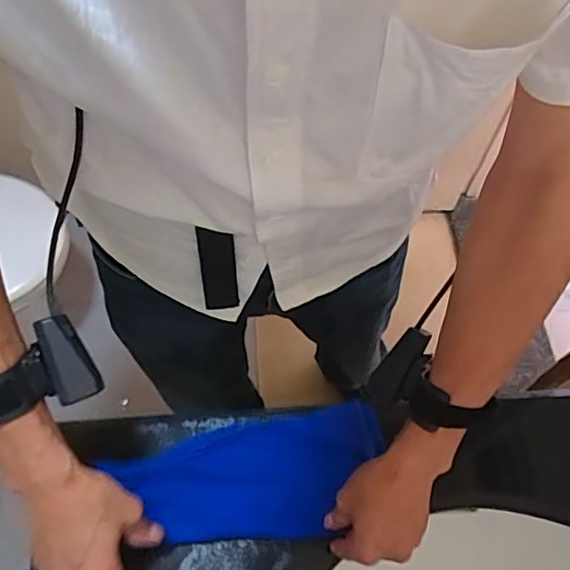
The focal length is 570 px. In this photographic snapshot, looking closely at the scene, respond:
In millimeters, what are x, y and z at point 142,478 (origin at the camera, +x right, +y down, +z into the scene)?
(-146, 197, 583)

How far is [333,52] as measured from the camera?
0.869ft

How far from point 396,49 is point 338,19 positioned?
3.5 cm

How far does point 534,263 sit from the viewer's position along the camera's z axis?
38.6 centimetres

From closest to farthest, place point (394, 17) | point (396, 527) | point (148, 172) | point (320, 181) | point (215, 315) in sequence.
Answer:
point (394, 17), point (320, 181), point (148, 172), point (396, 527), point (215, 315)

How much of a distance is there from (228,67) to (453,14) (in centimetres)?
10.6

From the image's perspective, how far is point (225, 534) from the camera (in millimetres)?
573

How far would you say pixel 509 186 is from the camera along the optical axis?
384 millimetres

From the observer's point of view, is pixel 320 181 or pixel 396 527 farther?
pixel 396 527

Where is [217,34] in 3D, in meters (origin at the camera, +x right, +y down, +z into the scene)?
(-0.031, -0.113, 0.258)

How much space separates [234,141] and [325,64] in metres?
0.073

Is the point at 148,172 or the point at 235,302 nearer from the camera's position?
the point at 148,172

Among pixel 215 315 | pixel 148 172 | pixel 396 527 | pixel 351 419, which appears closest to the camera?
pixel 148 172

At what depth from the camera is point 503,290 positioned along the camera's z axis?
0.402m

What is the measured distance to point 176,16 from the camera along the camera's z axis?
10.27 inches

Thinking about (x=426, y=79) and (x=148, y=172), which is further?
(x=148, y=172)

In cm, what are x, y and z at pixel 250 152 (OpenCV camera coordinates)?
(-2.0, -7.7, 33.0)

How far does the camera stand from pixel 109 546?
455 mm

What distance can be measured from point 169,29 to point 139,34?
0.014m

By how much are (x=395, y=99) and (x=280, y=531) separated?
44.9 cm

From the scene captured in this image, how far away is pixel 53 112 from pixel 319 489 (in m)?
0.432

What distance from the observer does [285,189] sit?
35.8cm

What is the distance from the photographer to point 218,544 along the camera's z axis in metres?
0.567
